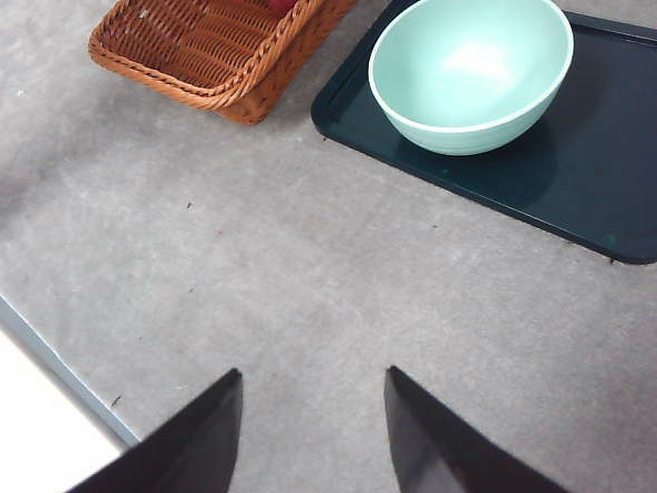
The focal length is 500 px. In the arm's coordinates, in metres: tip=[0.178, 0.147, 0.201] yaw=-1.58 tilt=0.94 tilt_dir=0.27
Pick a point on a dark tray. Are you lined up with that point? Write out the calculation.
Dark tray: at (576, 177)
Going straight down, the gripper lands at: (425, 476)
Error right in the image ~ 0.111 m
Error up in the image ~ 0.168 m
Image right, in the arm's axes = (cos(yaw), sin(yaw)) = (cos(-1.58), sin(-1.58)) = (-0.009, -1.000)
Image up, in the arm's axes = (-sin(yaw), cos(yaw)) = (1.000, -0.009)
Move = error right * image right + error up * image up = 0.111 * (-0.009, -1.000) + 0.168 * (1.000, -0.009) = (0.167, -0.113) m
Goal = tip + move = (0.178, 0.147) + (0.167, -0.113) = (0.345, 0.034) m
Distance to move = sqrt(0.167**2 + (-0.113)**2) = 0.202 m
Lined up (within 0.02 m)? 0.202 >= 0.02, so no
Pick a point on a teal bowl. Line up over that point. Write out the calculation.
Teal bowl: at (465, 72)
Going straight down, the gripper lands at: (425, 476)
Error right in the image ~ 0.060 m
Error up in the image ~ 0.267 m
Image right, in the arm's axes = (cos(yaw), sin(yaw)) = (cos(-1.58), sin(-1.58)) = (-0.009, -1.000)
Image up, in the arm's axes = (-sin(yaw), cos(yaw)) = (1.000, -0.009)
Move = error right * image right + error up * image up = 0.060 * (-0.009, -1.000) + 0.267 * (1.000, -0.009) = (0.266, -0.062) m
Goal = tip + move = (0.178, 0.147) + (0.266, -0.062) = (0.444, 0.085) m
Distance to move = sqrt(0.266**2 + (-0.062)**2) = 0.273 m
Lined up before moving (within 0.02 m)? 0.273 >= 0.02, so no
